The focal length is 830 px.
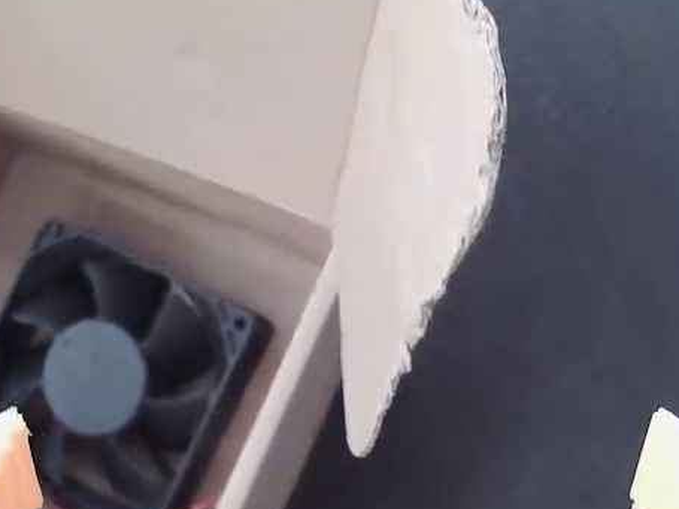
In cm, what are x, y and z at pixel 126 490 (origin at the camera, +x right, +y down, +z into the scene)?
(-7.9, 8.7, 28.7)

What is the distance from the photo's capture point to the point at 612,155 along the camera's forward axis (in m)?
0.301

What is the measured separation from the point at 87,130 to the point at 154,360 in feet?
0.294

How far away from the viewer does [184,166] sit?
225 mm

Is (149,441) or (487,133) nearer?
(487,133)

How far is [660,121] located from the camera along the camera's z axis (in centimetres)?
30.2

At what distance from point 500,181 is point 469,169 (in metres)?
0.207

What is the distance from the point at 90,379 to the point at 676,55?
26.4 cm

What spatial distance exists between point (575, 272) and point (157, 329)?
153mm

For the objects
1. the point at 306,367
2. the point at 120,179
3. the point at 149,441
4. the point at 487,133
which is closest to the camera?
the point at 487,133

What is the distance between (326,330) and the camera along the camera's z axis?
0.223m

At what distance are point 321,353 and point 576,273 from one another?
4.49 inches

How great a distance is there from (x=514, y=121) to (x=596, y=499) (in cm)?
14.7

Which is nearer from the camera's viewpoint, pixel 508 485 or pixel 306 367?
pixel 306 367

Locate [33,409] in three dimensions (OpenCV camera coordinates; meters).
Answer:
(-0.114, 0.057, 0.284)

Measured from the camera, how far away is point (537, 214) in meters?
0.301

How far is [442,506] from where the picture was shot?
285 mm

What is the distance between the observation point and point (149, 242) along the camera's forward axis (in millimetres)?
316

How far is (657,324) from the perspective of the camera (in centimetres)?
28.7

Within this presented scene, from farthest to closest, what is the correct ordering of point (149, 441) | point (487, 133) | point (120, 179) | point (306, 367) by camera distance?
point (120, 179) → point (149, 441) → point (306, 367) → point (487, 133)

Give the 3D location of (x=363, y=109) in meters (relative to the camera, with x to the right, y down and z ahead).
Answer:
(0.005, -0.033, 0.184)

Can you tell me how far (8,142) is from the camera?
12.57 inches

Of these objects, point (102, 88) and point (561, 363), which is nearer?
point (102, 88)
